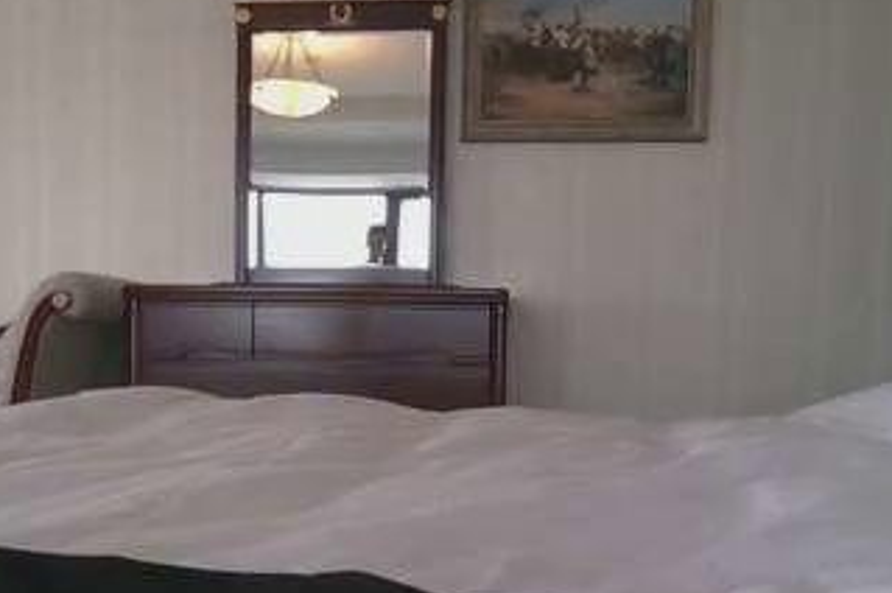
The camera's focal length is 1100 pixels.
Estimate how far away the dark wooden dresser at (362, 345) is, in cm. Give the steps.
Actual size: about 113.8 cm
Edges: (131, 338), (505, 350)
Apparent size = sqrt((505 - 131)^2 + (350 - 338)^2) = 374 px
Distance from the camera = focal length * actual size / apparent size = 1100 * 113.8 / 374 = 334.7 cm
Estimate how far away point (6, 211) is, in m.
3.841
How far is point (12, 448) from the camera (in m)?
0.968
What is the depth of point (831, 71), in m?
3.528
